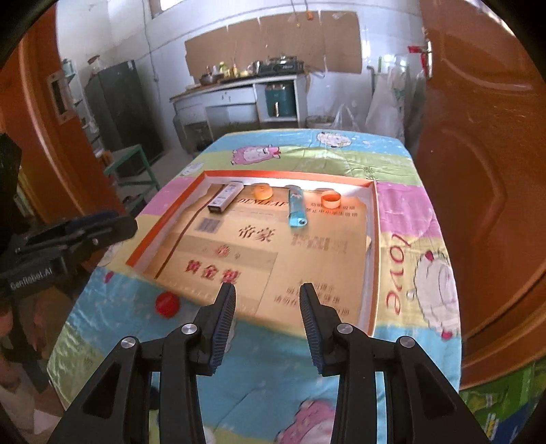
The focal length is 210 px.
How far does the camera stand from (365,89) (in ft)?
4.603

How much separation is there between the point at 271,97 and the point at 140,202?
136.0 cm

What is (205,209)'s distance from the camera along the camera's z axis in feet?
1.073

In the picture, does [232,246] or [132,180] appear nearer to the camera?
[232,246]

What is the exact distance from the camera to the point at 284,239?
259 mm

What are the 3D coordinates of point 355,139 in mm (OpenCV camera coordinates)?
(218, -239, 465)

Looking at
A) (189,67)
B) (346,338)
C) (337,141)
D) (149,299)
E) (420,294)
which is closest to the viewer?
(346,338)

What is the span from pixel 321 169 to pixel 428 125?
709 mm

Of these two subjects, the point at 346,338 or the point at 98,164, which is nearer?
the point at 346,338

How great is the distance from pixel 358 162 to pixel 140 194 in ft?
5.719

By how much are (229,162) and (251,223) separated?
0.763 ft

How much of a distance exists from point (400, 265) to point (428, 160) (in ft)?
2.541

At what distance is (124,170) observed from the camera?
81.78 inches

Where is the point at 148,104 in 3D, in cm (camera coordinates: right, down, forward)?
(-156.3, -166.7, 201.0)

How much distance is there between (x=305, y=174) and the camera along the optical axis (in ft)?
1.018

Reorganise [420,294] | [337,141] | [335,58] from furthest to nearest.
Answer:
[335,58]
[337,141]
[420,294]

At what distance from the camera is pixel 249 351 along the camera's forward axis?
0.575 feet

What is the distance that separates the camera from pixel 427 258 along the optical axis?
21.1cm

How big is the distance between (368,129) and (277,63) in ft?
2.675

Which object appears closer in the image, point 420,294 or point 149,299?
point 420,294

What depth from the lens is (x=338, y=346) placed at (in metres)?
0.072

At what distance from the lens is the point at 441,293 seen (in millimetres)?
174

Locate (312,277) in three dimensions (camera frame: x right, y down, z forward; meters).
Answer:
(0.046, 0.047, 0.220)
